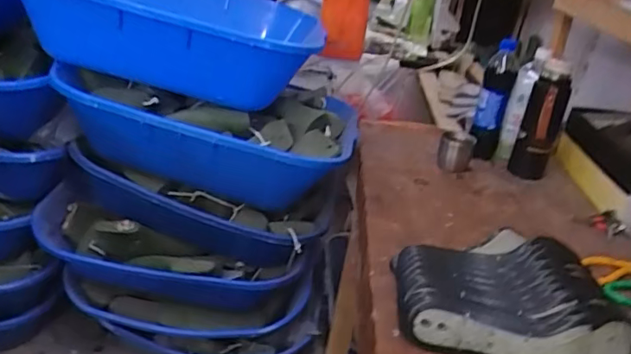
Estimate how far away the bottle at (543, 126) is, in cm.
97.7
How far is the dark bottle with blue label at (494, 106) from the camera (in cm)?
102.5
